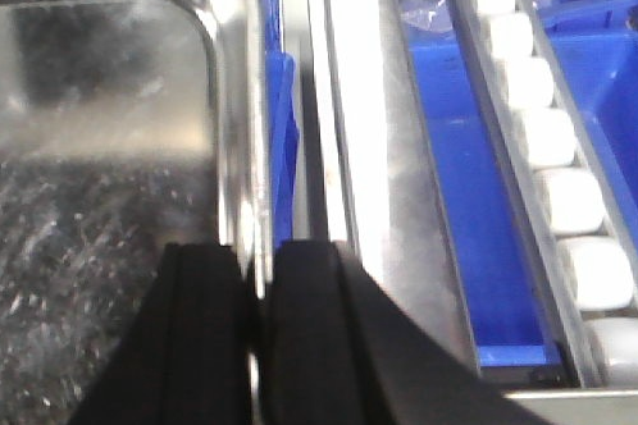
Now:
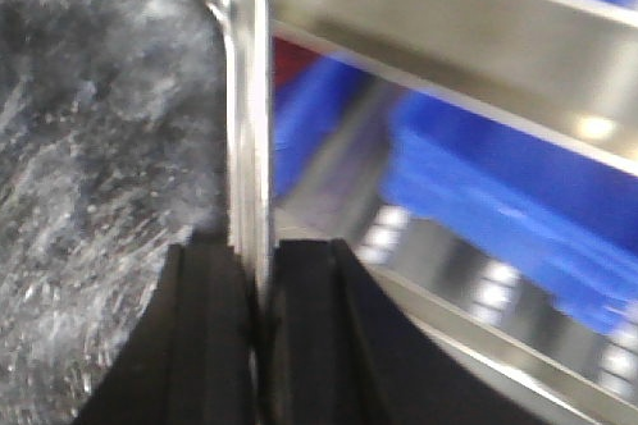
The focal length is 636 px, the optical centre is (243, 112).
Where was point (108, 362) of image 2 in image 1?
[100, 370]
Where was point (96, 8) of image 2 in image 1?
[79, 11]
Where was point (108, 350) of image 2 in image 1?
[99, 359]
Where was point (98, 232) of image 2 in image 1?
[86, 239]
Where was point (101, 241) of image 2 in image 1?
[90, 248]
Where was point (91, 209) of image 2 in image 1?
[79, 216]
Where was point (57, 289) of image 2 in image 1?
[44, 299]
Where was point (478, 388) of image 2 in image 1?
on the gripper
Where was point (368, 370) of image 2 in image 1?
on the gripper
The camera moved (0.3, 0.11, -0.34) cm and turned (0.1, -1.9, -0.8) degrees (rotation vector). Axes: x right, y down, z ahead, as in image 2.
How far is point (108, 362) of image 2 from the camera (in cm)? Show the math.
In image 1: (100, 370)
Lens distortion: small
With the camera's turn undone = (100, 370) rotated by (-0.1, 1.9, 0.8) degrees = (118, 368)
Shift in x = 118 - 108 = 10 px
Pixels from centre = 118 - 243 = -125 px
Depth = (focal length × move right - pixels from centre × move ahead) / shift = (636 × 0.3 - (-125) × (-0.34)) / 10 = (190.8 - 42.5) / 10 = 148.3 / 10 = 14.8 cm
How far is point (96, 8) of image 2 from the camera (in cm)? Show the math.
In image 1: (79, 11)
Lens distortion: small
With the camera's turn undone = (79, 11) rotated by (-0.1, 1.9, 0.8) degrees = (103, 11)
Shift in x = 103 - 96 = 7 px, too small to triangulate
Estimated depth ≈ 18.1 cm
